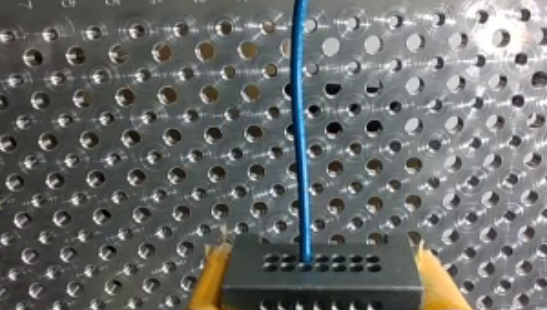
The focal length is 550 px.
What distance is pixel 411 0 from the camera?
0.840 ft

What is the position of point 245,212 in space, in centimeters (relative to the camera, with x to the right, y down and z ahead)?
(-1.5, 3.0, 28.5)

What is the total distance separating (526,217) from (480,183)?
3.2cm

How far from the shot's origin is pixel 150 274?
0.968 ft

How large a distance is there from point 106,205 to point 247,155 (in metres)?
0.08

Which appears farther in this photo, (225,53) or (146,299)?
(146,299)

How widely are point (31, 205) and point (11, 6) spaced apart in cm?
9.6

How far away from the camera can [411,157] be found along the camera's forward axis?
0.899ft

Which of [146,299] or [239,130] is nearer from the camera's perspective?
[239,130]

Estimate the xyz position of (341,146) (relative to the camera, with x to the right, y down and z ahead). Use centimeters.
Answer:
(3.4, -0.4, 27.4)

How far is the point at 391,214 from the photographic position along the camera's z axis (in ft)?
0.92

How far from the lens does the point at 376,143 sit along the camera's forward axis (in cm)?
27.3

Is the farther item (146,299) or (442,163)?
(146,299)

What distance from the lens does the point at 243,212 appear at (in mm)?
285

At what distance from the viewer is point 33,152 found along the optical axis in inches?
11.09

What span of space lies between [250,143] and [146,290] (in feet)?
0.33

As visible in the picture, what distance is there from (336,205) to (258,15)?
10.2 cm

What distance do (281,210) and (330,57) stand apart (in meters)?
0.08

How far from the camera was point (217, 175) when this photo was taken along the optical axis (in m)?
0.28

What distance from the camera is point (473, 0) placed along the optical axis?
0.26 metres

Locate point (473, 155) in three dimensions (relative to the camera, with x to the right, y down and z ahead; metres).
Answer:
(0.101, 0.000, 0.272)
